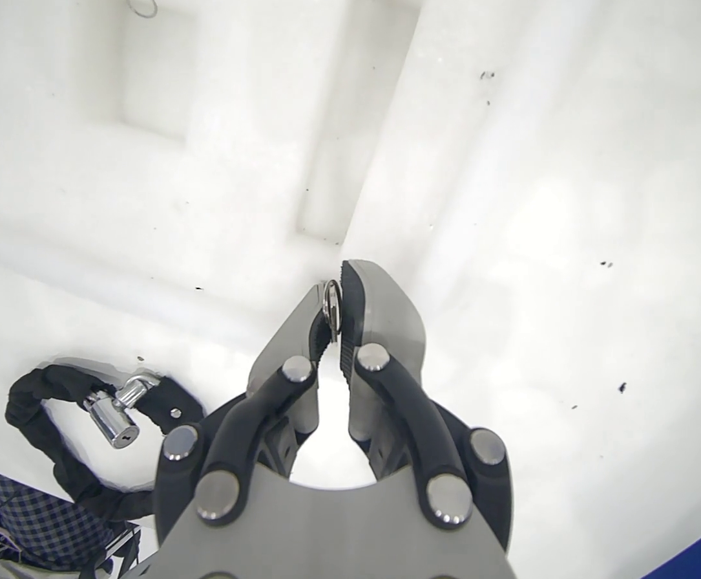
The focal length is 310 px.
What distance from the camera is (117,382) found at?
237mm

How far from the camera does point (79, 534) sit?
61.5 cm

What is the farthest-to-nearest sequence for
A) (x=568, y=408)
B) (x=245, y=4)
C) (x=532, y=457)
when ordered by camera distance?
1. (x=532, y=457)
2. (x=568, y=408)
3. (x=245, y=4)

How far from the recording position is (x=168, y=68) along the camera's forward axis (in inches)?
4.34

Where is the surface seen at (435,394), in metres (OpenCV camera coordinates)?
(0.057, 0.072, 0.212)

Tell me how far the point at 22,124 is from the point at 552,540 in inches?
19.41

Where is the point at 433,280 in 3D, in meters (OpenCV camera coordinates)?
(0.043, -0.005, 0.164)

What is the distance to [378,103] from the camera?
0.115m

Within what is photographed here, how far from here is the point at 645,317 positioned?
0.169 meters

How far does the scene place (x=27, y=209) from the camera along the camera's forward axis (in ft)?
0.454

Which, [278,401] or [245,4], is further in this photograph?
[245,4]

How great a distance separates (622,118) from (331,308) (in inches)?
5.92

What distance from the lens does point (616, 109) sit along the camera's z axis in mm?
124

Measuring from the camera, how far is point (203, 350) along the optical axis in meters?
0.213

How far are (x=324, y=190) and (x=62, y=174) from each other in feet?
0.396

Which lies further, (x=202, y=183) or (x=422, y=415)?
(x=202, y=183)

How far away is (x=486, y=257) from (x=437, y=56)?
96 millimetres

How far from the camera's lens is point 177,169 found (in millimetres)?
128

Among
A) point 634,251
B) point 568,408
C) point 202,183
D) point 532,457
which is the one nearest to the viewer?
point 202,183

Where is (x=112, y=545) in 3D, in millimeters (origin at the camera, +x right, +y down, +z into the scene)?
(-574, 616, 687)

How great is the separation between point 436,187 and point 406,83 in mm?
42

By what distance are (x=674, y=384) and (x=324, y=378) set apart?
0.758 ft
